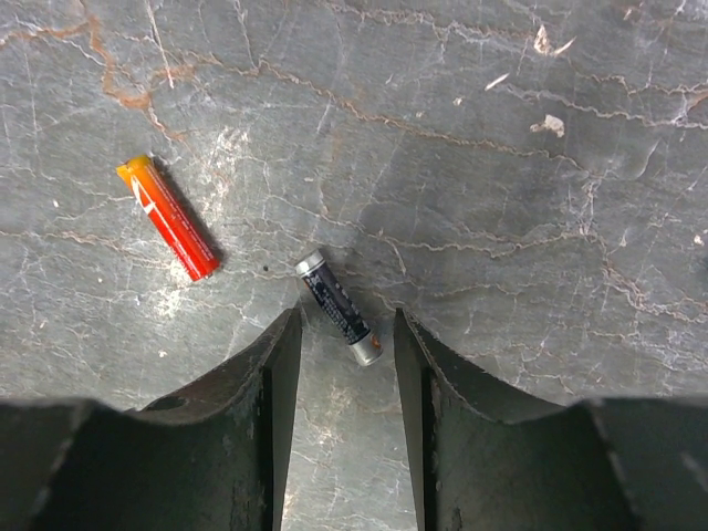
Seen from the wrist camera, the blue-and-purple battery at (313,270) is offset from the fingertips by 1 cm to the left.
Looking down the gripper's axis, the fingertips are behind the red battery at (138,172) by 3 cm.
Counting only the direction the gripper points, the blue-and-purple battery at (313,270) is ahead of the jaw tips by 1 cm.
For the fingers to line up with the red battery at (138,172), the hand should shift 6 cm to the left.
